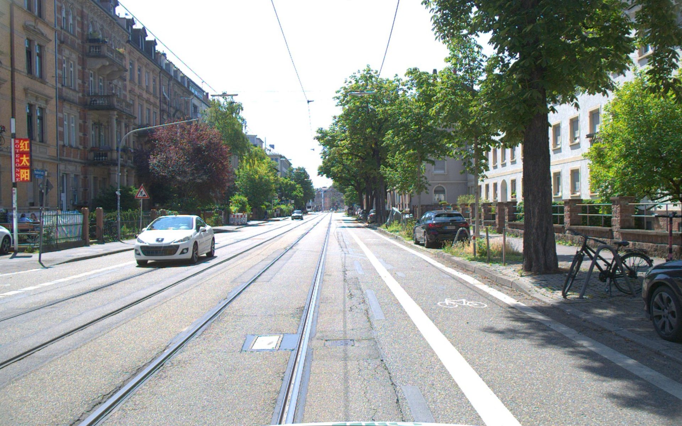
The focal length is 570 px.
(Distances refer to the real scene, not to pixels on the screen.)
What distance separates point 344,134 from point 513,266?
41746 millimetres

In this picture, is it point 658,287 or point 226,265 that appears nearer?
point 658,287

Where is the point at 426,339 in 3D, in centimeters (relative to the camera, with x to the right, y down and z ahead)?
(91, 141, 655)

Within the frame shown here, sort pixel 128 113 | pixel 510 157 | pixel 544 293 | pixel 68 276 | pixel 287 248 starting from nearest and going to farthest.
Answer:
pixel 544 293
pixel 68 276
pixel 287 248
pixel 128 113
pixel 510 157

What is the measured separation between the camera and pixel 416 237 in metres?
25.8

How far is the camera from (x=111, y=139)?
146 feet

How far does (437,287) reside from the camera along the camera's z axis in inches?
430

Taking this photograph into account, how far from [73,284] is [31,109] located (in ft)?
86.3

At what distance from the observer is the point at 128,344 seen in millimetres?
6314

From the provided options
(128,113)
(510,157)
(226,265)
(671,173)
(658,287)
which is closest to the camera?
(658,287)

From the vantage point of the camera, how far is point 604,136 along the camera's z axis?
67.6 ft

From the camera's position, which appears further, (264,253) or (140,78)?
(140,78)

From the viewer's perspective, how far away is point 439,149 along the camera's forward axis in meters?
30.7

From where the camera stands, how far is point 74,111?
38973mm

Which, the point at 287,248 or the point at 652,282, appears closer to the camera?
the point at 652,282

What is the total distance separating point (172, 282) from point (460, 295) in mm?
5931

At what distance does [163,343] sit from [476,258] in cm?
1076

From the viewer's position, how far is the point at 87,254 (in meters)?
20.6

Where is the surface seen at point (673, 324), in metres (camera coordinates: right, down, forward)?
(3.70, 1.24, 6.50)

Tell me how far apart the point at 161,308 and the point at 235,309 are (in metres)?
1.12

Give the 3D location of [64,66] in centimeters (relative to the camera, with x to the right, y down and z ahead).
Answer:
(-1856, -896, 3770)

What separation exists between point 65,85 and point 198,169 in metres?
11.5

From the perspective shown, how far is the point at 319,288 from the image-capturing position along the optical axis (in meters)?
10.4
